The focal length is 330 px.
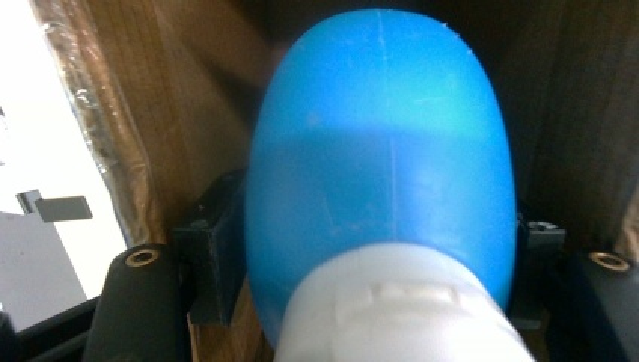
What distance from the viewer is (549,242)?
0.243 ft

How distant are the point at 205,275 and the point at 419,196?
0.05 m

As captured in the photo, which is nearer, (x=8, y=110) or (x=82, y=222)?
(x=8, y=110)

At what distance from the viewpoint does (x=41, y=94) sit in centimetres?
23.4

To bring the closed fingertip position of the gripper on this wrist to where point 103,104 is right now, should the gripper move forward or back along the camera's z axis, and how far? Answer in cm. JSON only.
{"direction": "back", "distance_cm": 6.1}

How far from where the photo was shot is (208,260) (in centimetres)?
6.9

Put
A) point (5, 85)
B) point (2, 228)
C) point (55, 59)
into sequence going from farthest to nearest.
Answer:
point (2, 228)
point (5, 85)
point (55, 59)

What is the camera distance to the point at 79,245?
287mm

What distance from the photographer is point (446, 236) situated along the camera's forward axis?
6.7 centimetres

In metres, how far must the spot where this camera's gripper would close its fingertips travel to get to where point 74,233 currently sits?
0.28

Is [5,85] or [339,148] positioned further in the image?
[5,85]

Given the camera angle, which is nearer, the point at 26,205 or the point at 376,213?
the point at 376,213

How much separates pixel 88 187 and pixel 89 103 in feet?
0.83

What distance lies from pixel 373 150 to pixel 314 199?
0.052 feet

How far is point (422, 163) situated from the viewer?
6.7 cm

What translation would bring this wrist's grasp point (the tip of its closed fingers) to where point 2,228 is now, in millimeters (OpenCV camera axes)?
(-387, 48, 272)

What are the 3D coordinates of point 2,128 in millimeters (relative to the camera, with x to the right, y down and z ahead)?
(-241, -40, 247)

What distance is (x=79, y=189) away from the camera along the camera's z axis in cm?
26.4

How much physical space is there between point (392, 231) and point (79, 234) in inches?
12.36

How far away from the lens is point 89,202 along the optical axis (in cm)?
26.9

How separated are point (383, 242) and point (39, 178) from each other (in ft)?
1.02

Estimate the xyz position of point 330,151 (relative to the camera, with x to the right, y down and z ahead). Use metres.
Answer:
(0.002, -0.006, 0.068)

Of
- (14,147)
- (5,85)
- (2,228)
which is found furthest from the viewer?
(2,228)

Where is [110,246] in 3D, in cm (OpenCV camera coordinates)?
(-18.3, 5.7, 28.4)

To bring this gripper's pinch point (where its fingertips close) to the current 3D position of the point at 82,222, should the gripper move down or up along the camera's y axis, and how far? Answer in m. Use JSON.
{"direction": "down", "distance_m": 0.028}

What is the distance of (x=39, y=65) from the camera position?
0.23 metres
